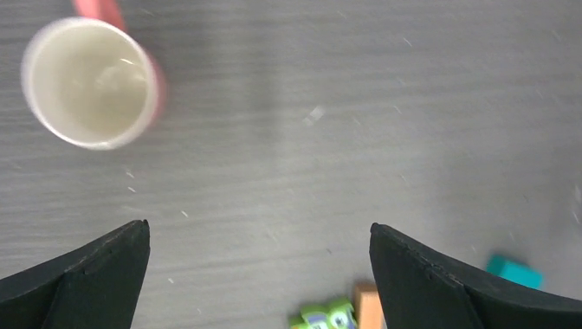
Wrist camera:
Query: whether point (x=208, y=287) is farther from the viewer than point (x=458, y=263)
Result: Yes
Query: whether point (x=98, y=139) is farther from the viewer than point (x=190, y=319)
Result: No
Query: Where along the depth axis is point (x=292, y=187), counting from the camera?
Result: 14.8 in
